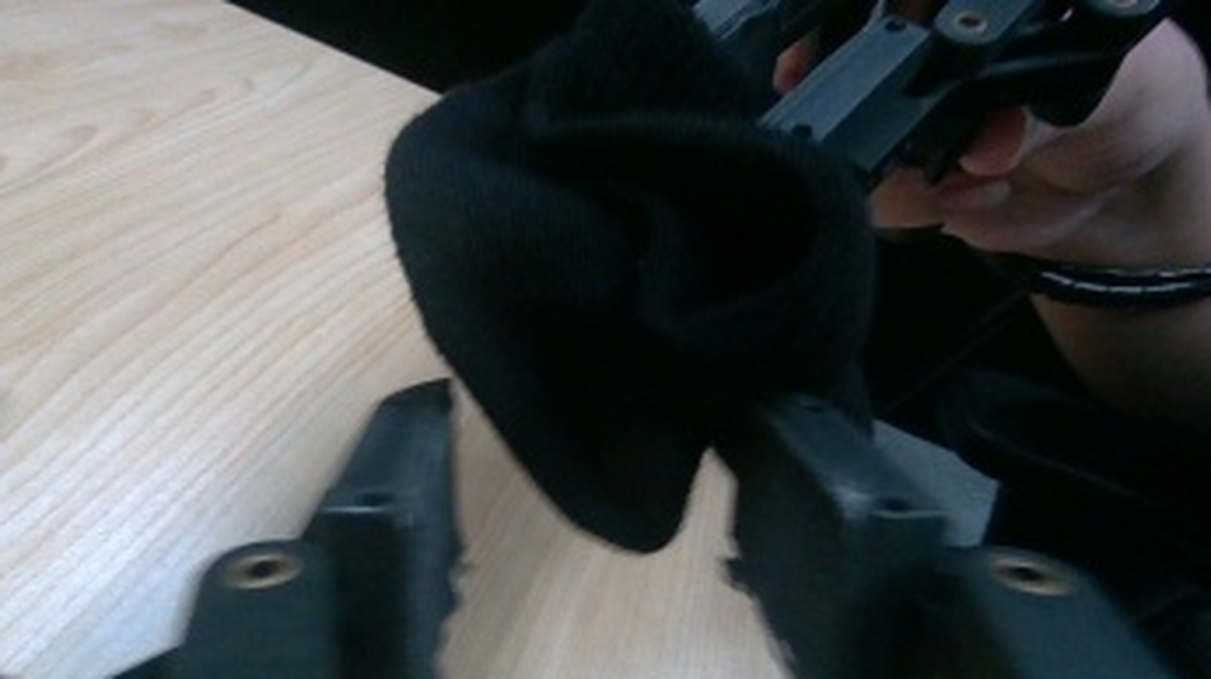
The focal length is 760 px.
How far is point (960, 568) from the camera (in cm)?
6.9
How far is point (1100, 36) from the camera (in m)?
0.120
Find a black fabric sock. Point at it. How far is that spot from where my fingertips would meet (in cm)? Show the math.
Where the fingertips would meet: at (593, 471), depth ≈ 11.4 cm
Black fabric sock: at (635, 239), depth ≈ 9.4 cm
Forward = object depth - fingertip depth = 9.4 - 11.4 = -2.0 cm
Right of the fingertips ≈ 0.4 cm
Down from the fingertips ≈ -3.0 cm
Straight-line distance = √(forward² + right² + down²) = √((-2.0)² + 0.4² + (-3.0)²) = 3.6 cm
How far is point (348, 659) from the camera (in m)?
0.079
